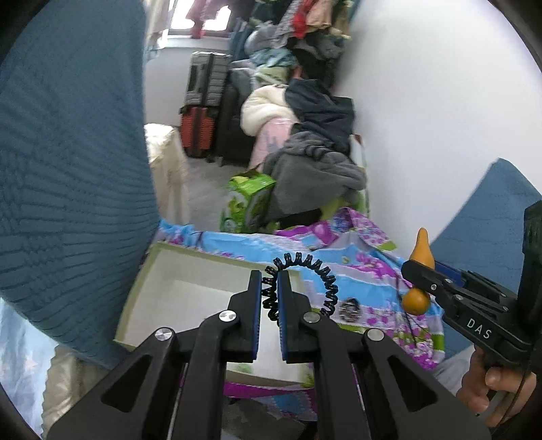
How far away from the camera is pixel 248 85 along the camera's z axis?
3.755ft

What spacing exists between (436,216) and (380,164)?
39.0 cm

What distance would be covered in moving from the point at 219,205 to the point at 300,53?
3.769ft

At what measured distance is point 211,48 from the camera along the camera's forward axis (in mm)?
1303

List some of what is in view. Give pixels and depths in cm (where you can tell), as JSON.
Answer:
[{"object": "white box", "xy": [189, 291], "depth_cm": 36.1}, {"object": "blue quilted cushion", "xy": [67, 169]}]

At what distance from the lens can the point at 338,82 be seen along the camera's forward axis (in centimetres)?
115.8

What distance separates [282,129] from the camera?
925 millimetres

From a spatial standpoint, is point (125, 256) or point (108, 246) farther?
point (125, 256)

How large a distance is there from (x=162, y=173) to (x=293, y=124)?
624mm

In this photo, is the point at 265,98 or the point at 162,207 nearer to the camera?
the point at 162,207

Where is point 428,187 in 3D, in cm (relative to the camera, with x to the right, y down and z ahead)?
(57.4, -12.9, 57.5)

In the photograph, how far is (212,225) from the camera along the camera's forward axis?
1099 mm

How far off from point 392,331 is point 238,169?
1.457 m

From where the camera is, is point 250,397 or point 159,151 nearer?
point 250,397

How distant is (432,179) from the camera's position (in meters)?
0.556

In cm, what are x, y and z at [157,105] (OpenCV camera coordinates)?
(-112.1, -119.7, 164.8)

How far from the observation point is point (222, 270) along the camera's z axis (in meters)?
0.336

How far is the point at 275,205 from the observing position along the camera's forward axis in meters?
0.853
